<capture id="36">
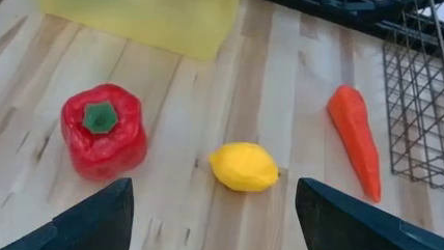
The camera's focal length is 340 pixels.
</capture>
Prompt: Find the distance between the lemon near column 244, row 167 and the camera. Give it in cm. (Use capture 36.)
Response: 32.2 centimeters

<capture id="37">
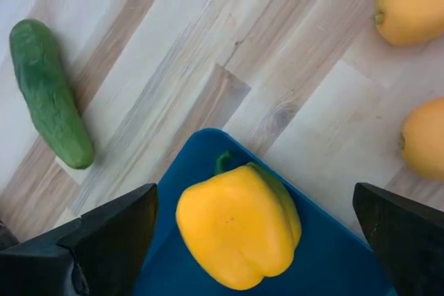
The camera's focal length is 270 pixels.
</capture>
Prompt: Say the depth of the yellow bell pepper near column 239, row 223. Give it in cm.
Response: 16.0 centimeters

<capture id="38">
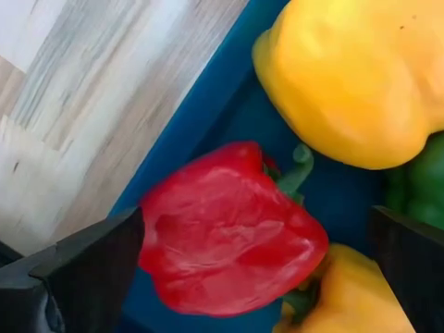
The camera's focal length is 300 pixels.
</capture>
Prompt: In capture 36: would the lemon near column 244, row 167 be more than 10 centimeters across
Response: no

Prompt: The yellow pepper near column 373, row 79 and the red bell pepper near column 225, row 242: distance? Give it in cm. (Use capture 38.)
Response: 8.0 centimeters

